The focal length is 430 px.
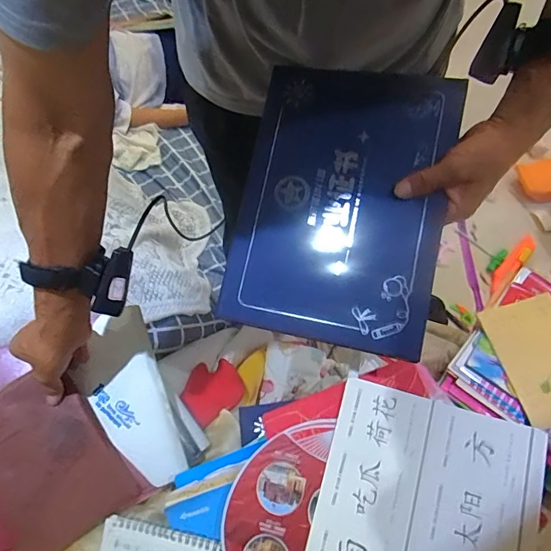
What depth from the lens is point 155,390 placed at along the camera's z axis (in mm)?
634

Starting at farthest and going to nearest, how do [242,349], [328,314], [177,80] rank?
[177,80]
[242,349]
[328,314]

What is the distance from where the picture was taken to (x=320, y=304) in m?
0.48

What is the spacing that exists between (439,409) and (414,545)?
14.7cm

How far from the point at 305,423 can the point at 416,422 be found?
13.0 centimetres

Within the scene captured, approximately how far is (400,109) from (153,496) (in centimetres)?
60.0

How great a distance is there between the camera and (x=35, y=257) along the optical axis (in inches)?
16.88

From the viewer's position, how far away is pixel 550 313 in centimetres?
67.6

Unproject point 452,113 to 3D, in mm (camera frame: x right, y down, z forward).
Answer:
(196, -179, 479)

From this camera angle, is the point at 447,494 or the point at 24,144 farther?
the point at 447,494

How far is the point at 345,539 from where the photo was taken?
0.47 metres

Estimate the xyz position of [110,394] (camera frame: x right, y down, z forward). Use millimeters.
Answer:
(-235, 169, 615)

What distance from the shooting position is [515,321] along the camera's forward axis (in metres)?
0.69

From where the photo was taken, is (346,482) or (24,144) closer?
(24,144)

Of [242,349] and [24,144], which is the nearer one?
[24,144]

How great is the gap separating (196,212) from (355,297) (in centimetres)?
92.3

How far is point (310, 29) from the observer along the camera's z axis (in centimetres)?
45.0

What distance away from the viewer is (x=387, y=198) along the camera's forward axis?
478mm

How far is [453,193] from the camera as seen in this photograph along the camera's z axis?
458 millimetres

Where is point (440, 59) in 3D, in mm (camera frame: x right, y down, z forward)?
(224, -292, 586)

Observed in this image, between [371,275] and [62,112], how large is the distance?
32.7cm

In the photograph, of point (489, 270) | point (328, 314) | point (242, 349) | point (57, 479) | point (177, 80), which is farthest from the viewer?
point (489, 270)

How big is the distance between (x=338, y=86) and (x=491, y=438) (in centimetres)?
44.5
